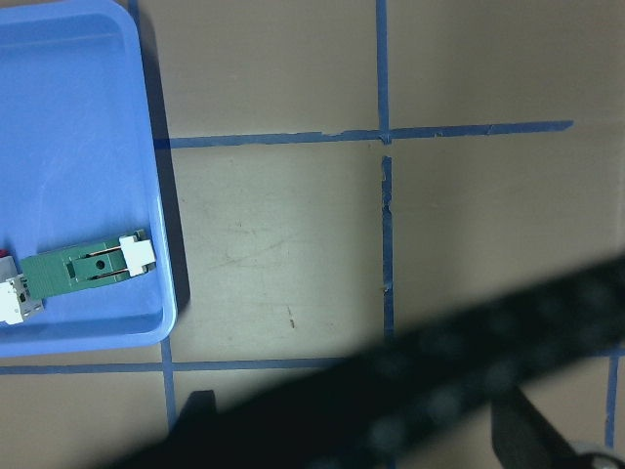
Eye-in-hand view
Q1. Less than 700 mm from the camera: is that where the point at (373, 148) is?
(A) Yes (B) No
A1. A

Q2. Could you work out the distance between the point at (324, 89) and the point at (98, 198)?
(A) 472 mm (B) 138 mm (C) 256 mm
A2. C

Q3. What distance is the point at (537, 70) from the camera at?
(A) 436 mm (B) 759 mm
A3. A

Q4. Length of the straight line joining the point at (248, 258) and the point at (14, 166)?
(A) 256 mm (B) 130 mm
A4. A

Q5. Not the pixel distance, the real one: how far is the point at (373, 148) from the point at (67, 327)?
(A) 206 mm (B) 664 mm (C) 1191 mm (D) 370 mm
A5. D

Q6. The point at (14, 166) — depth?
(A) 460 mm (B) 256 mm (C) 143 mm
A6. A

Q7. What's the range from the camera to the point at (98, 198)?
(A) 463 mm (B) 233 mm
A7. A

